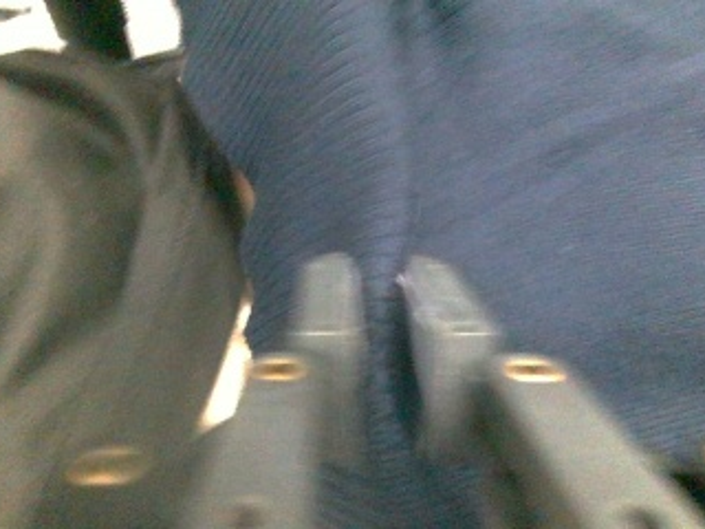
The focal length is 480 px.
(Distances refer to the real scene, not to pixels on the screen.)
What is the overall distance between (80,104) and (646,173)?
220 mm

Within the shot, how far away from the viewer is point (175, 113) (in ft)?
0.704

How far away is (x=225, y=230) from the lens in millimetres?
196

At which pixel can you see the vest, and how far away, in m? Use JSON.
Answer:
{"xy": [582, 142], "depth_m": 0.142}

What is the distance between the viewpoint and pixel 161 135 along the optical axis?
0.209m

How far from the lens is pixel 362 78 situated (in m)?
0.126

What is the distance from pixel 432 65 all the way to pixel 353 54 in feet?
0.154

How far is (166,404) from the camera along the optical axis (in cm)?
16.6

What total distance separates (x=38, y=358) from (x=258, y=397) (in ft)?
0.421

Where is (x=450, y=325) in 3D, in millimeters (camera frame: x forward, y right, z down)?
(79, 16, 10)

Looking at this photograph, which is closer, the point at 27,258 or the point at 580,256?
the point at 580,256

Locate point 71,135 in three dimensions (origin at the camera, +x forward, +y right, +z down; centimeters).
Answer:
(19.1, -11.6, -5.3)

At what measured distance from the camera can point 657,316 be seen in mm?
112

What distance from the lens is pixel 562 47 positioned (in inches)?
6.39

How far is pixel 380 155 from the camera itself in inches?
4.74

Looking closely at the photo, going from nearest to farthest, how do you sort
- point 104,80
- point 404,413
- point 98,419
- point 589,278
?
point 404,413, point 589,278, point 98,419, point 104,80

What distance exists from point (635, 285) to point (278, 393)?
9.4cm
